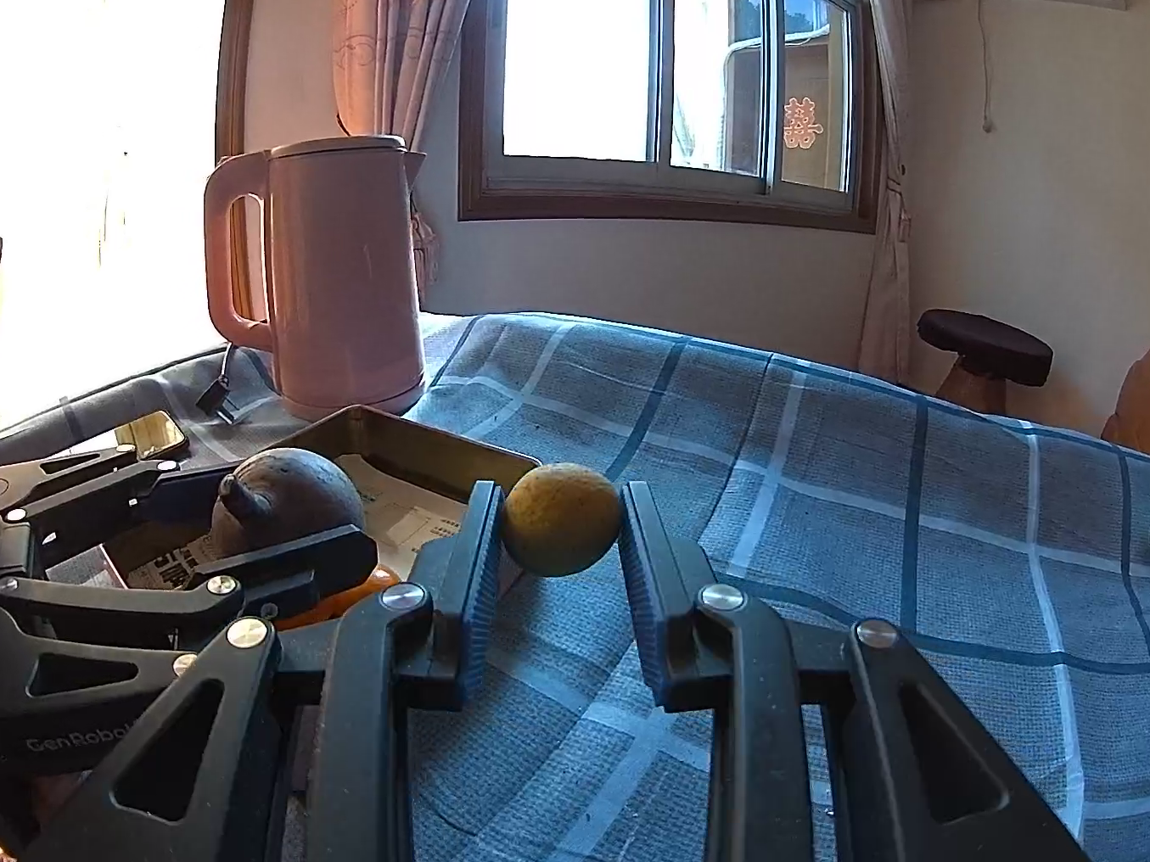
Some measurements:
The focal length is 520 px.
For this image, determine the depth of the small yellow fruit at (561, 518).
10.4 centimeters.
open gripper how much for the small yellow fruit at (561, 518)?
2.6 centimeters.
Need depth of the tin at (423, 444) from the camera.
31.3 centimeters.
